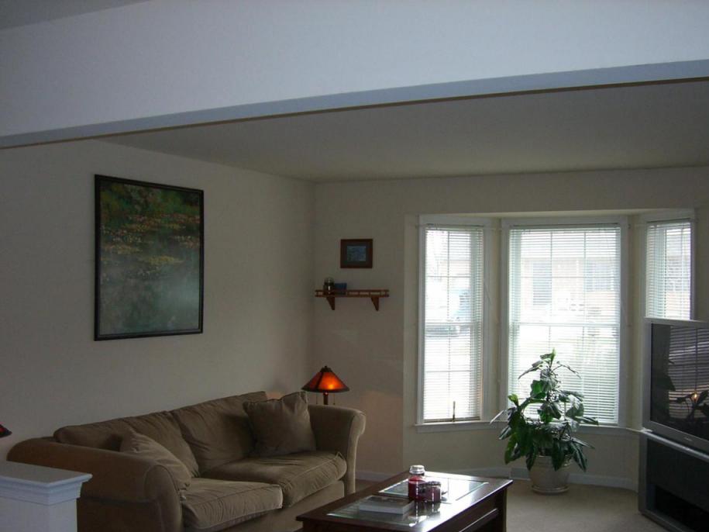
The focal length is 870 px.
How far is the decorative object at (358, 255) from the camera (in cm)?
708.1
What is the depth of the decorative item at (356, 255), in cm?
708.1
